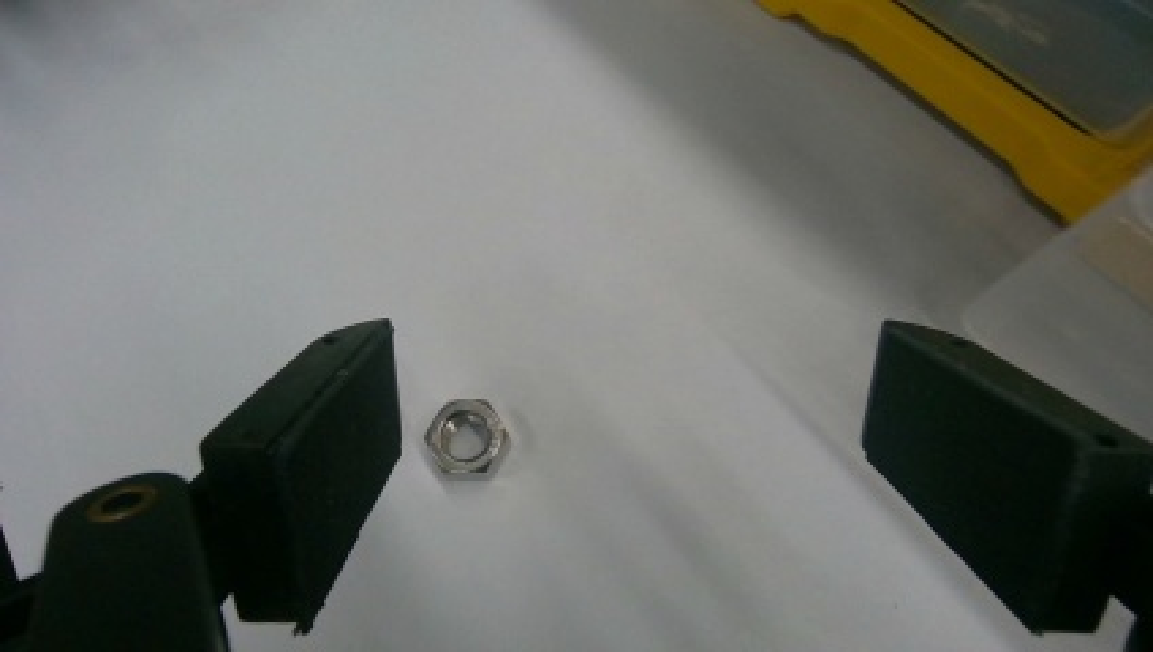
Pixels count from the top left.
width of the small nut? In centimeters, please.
That'd be about 2.3 centimeters.
